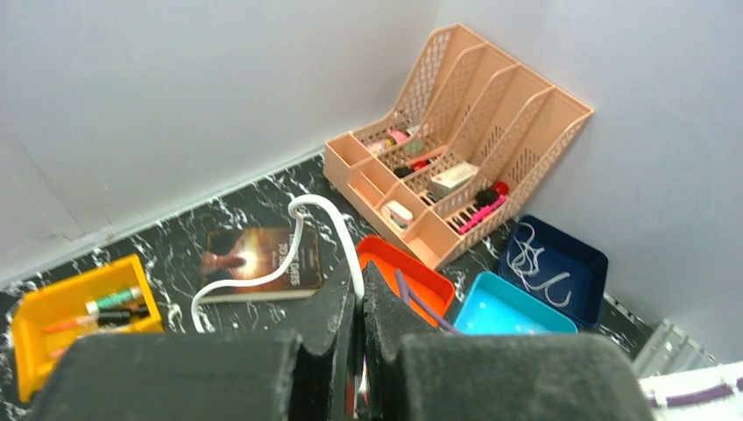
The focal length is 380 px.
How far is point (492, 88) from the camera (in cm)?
71.3
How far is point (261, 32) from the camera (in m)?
0.613
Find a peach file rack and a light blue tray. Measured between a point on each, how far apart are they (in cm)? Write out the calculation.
Peach file rack: pixel (488, 111), depth ≈ 77.4 cm
Light blue tray: pixel (501, 311), depth ≈ 69.0 cm
Gap across the image ≈ 38.7 cm
Depth gap = 77.4 - 69.0 = 8.4 cm
Total distance = sqrt(gap across the image^2 + depth gap^2) = sqrt(38.7^2 + 8.4^2) = 39.6 cm
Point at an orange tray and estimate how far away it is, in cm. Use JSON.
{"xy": [432, 287], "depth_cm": 68.2}
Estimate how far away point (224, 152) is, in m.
0.727
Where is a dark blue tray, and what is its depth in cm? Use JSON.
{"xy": [569, 256], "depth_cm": 78.6}
